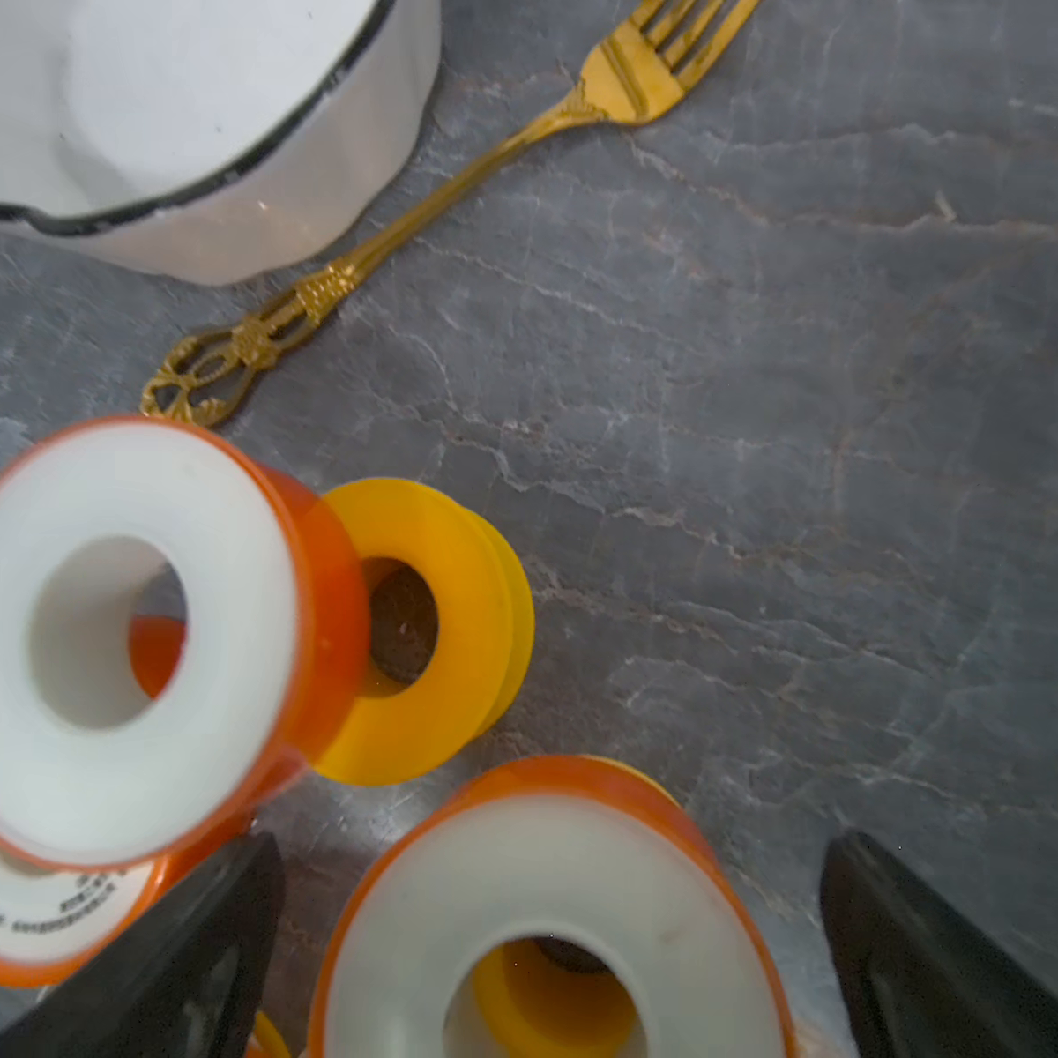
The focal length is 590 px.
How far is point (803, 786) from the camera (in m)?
0.129
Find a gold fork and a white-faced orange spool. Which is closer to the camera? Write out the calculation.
Gold fork: pixel (628, 77), depth ≈ 15.2 cm
White-faced orange spool: pixel (547, 914), depth ≈ 9.5 cm
Depths: 9.5 < 15.2
Answer: white-faced orange spool
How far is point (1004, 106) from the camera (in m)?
0.140
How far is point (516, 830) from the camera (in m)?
0.097
